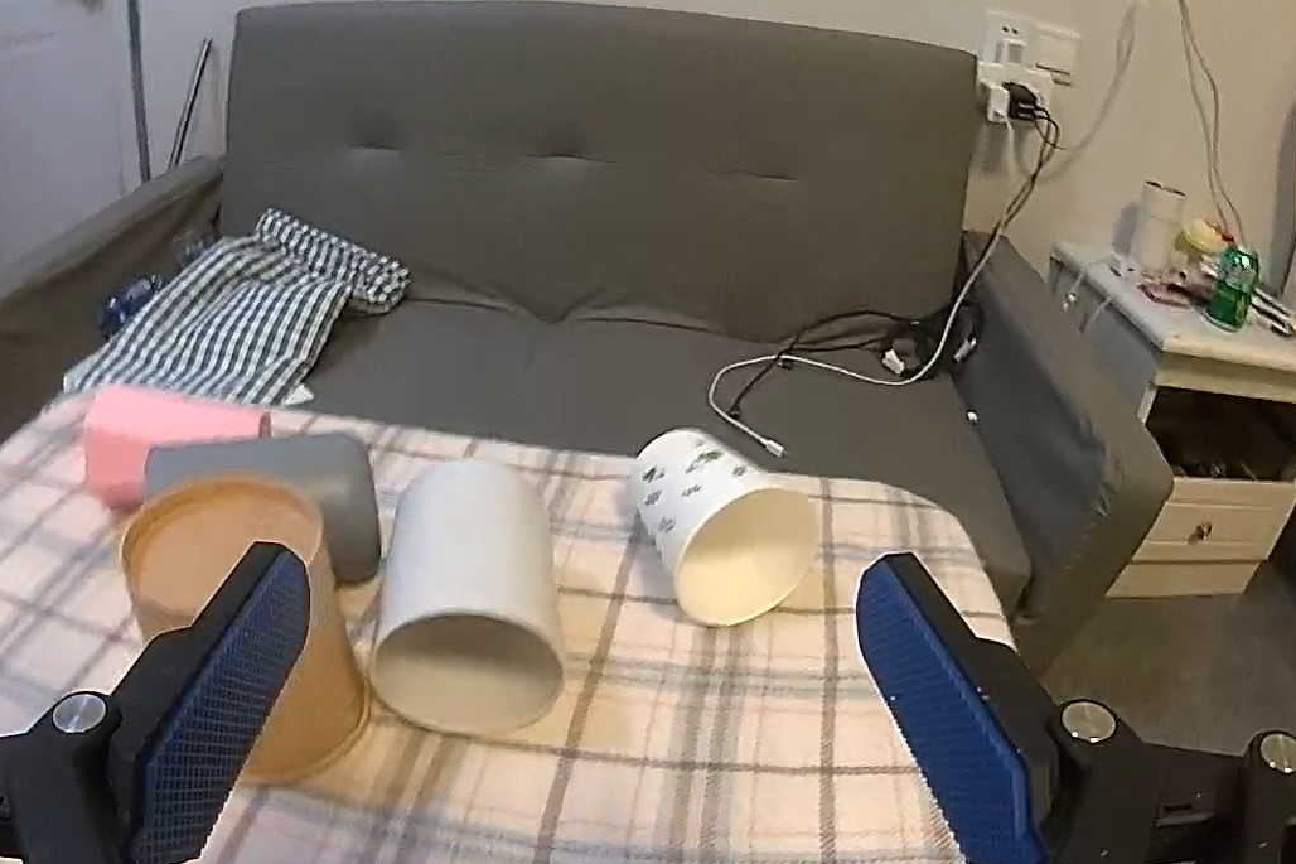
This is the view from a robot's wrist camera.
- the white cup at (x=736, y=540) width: 61 mm
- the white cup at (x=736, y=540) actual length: 96 mm
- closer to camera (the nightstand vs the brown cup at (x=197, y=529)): the brown cup
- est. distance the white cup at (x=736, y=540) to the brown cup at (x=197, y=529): 234 mm
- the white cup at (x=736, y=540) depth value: 349 mm
